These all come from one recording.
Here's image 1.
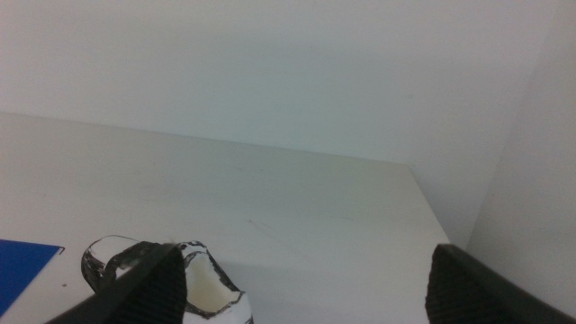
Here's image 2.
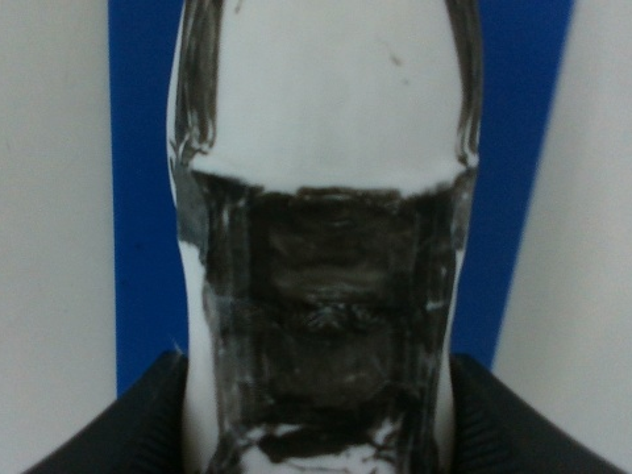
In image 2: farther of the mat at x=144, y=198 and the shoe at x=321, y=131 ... The mat
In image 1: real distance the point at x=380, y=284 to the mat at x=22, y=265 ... 316 mm
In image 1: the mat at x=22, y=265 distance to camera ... 350 mm
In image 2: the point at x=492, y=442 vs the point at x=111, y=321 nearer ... The point at x=492, y=442
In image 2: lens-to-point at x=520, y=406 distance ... 97 mm
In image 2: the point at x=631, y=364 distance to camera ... 166 mm
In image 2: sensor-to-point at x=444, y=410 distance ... 110 mm
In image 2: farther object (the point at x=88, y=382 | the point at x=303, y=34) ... The point at x=88, y=382
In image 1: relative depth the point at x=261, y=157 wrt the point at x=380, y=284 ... 244 mm
